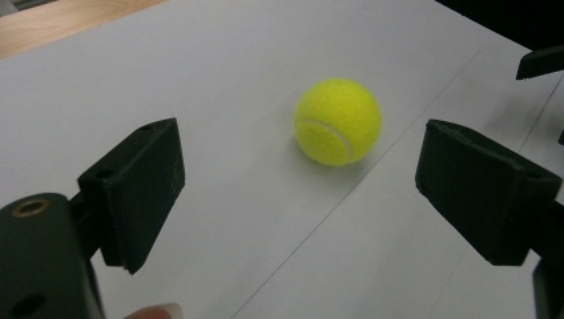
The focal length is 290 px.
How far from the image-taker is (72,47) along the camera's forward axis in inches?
10.92

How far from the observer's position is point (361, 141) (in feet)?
0.659

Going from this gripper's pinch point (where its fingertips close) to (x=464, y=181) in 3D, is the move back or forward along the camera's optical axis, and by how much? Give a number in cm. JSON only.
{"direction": "back", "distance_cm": 2.9}

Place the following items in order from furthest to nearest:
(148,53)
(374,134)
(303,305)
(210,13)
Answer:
(210,13)
(148,53)
(374,134)
(303,305)

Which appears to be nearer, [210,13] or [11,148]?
[11,148]

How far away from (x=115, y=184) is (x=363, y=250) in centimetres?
18.0

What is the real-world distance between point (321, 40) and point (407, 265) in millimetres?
255

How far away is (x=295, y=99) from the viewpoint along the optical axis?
277mm

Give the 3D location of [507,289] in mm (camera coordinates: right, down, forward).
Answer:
(162, 93, 206)

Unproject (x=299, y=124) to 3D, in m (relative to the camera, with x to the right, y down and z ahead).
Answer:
(0.013, -0.026, 0.214)

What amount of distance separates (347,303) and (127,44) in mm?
306

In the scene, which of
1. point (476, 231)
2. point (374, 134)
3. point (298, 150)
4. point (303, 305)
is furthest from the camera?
point (298, 150)

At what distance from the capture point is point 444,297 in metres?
0.196

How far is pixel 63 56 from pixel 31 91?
0.047 metres

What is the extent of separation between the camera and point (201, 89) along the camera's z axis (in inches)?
10.54

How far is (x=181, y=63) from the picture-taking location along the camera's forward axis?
28.3 centimetres

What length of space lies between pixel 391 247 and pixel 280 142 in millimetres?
119

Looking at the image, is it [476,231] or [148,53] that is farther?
[148,53]

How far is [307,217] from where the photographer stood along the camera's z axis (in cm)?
21.3

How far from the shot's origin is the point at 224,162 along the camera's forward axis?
22.9cm

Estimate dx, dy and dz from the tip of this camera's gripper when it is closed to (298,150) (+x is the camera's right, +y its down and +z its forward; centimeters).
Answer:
(0.9, -0.3, 13.8)

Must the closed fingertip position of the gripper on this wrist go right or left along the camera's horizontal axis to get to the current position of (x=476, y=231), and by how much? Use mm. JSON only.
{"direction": "right", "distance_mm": 47}

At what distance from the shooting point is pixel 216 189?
8.48 inches

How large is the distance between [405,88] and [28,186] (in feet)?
1.120

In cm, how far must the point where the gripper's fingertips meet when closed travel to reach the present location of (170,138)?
4.3

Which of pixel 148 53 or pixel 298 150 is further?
pixel 148 53

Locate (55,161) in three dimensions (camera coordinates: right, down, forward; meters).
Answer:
(-0.167, 0.001, 0.211)
